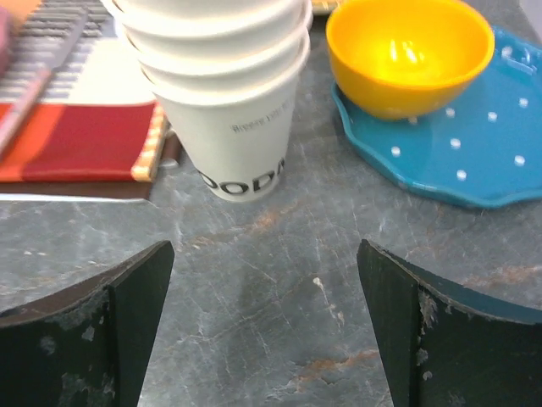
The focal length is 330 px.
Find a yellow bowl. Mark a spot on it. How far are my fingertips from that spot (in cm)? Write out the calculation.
Where the fingertips would meet: at (265, 250), depth ≈ 14.9 cm
Yellow bowl: at (405, 57), depth ≈ 26.5 cm
Ahead = object depth − fingertip depth = 26.5 − 14.9 = 11.6 cm
Right of the fingertips ≈ 11.1 cm
Down from the fingertips ≈ -13.9 cm
Total distance = √(ahead² + right² + down²) = √(11.6² + 11.1² + (-13.9)²) = 21.2 cm
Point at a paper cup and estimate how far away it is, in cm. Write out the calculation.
Position in the image: (174, 38)
Edges: (125, 31), (290, 31)
Span in pixels = 290 − 125 = 165 px
True span ≈ 6.6 cm
Depth = focal length × true span ÷ span in pixels = 330 × 6.6 ÷ 165 = 13.2 cm
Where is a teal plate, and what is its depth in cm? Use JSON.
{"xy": [469, 154], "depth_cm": 24.7}
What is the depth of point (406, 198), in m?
0.241
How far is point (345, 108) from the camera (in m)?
0.266
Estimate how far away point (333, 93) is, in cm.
26.3
